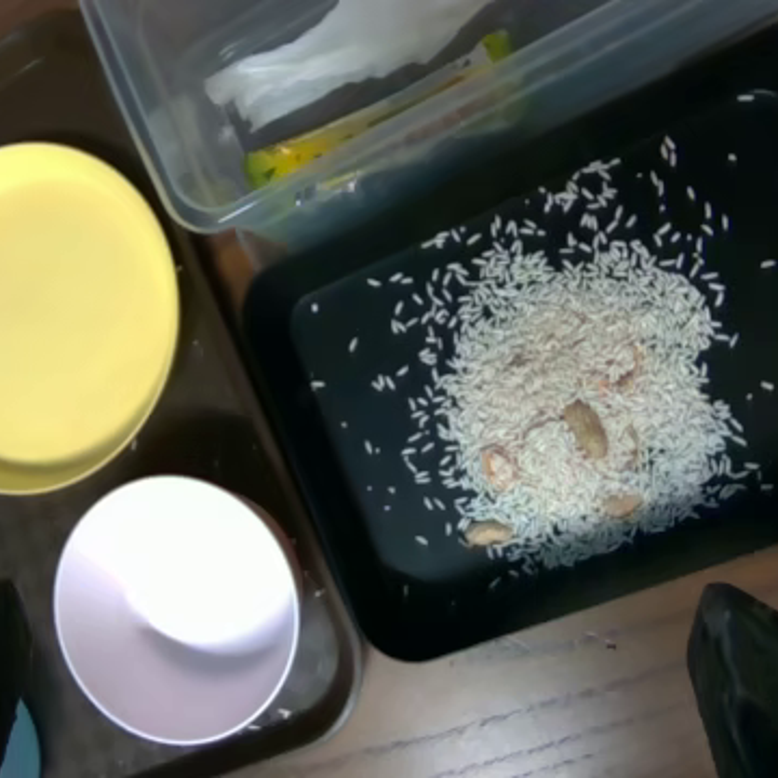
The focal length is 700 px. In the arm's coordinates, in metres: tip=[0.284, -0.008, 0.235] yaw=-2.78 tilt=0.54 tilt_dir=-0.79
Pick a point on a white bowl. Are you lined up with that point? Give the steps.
White bowl: pixel (176, 584)
Going straight down, the gripper lands at: (472, 490)
Offset right in the picture ≈ -0.149 m
Offset up in the picture ≈ -0.053 m
Picture right, in the arm's axes = (cos(yaw), sin(yaw)) = (cos(-2.78), sin(-2.78)) = (-0.935, -0.354)
Picture up, in the arm's axes = (-sin(yaw), cos(yaw)) = (0.354, -0.935)
Move = offset right × picture right + offset up × picture up = -0.149 × (-0.935, -0.354) + (-0.053) × (0.354, -0.935) = (0.121, 0.102) m
Goal = tip + move = (0.284, -0.008) + (0.121, 0.102) = (0.405, 0.094) m
Length of the move = √(0.121² + 0.102²) = 0.158 m
Lined up (within 0.02 m)? 0.158 ≥ 0.02, so no
